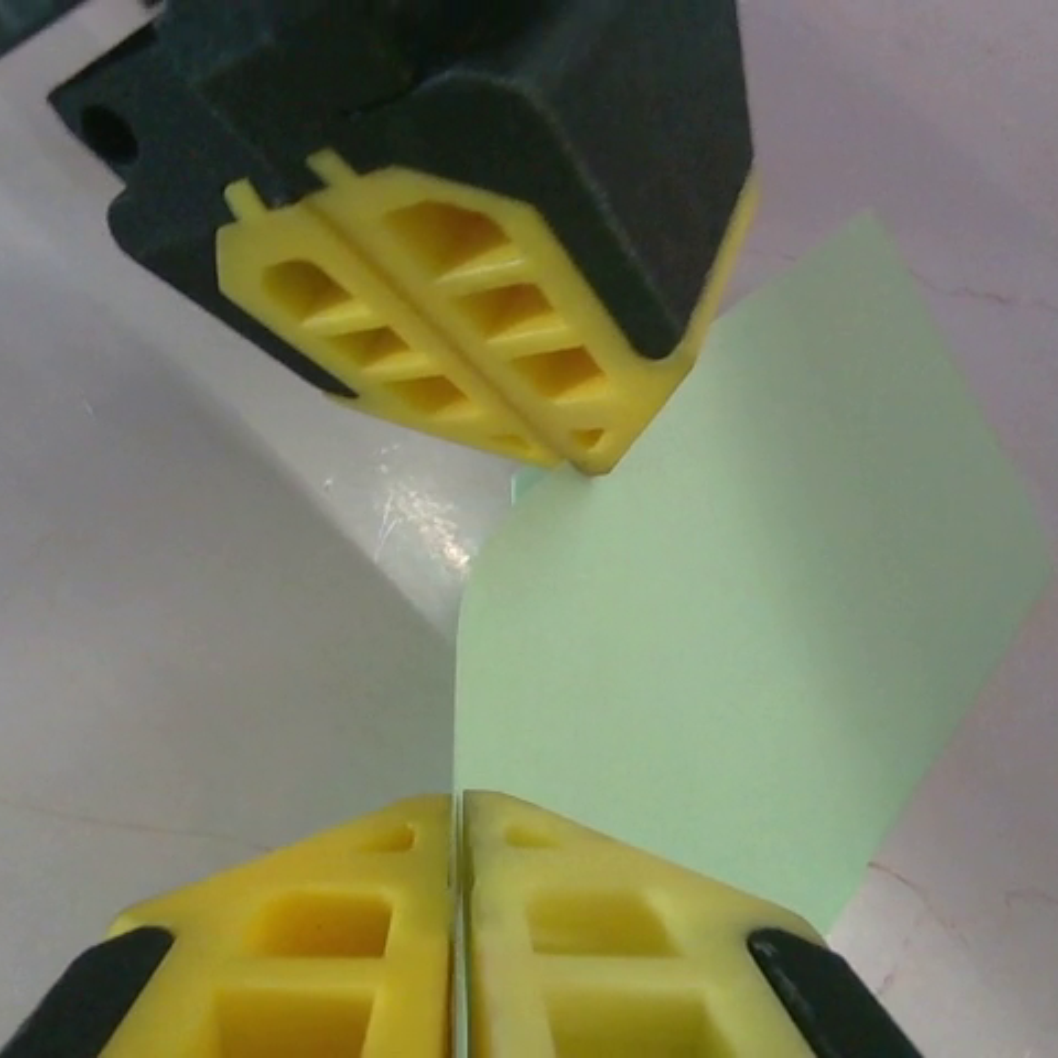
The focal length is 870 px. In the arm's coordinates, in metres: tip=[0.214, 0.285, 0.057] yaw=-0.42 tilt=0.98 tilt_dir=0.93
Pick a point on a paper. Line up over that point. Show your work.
Paper: pixel (763, 664)
Going straight down, the gripper lands at: (370, 879)
Error right in the image ≈ 0.075 m
Error up in the image ≈ 0.041 m
Image right, in the arm's axes = (cos(yaw), sin(yaw)) = (cos(-0.42), sin(-0.42)) = (0.913, -0.408)
Image up, in the arm's axes = (-sin(yaw), cos(yaw)) = (0.408, 0.913)
Move = error right × image right + error up × image up = 0.075 × (0.913, -0.408) + 0.041 × (0.408, 0.913) = (0.085, 0.007) m
Target = tip + move = (0.214, 0.285) + (0.085, 0.007) = (0.299, 0.292) m
Distance to move = √(0.085² + 0.007²) = 0.085 m
Lined up already (within 0.02 m)? 0.085 ≥ 0.02, so no
